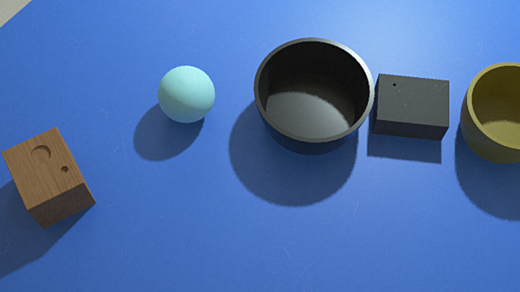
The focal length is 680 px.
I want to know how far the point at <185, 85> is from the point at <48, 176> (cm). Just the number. 17.8
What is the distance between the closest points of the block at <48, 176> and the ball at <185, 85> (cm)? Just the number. 11.4
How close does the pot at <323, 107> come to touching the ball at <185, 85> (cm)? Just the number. 4.8
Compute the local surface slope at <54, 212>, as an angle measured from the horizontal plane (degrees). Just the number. 90
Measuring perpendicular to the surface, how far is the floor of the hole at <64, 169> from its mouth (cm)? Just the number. 0.4
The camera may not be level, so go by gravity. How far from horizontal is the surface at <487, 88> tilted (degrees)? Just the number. 78
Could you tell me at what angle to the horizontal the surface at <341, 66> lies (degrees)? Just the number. 79
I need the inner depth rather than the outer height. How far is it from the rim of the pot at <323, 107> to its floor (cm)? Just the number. 5.6
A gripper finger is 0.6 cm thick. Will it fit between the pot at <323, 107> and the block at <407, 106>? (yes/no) yes
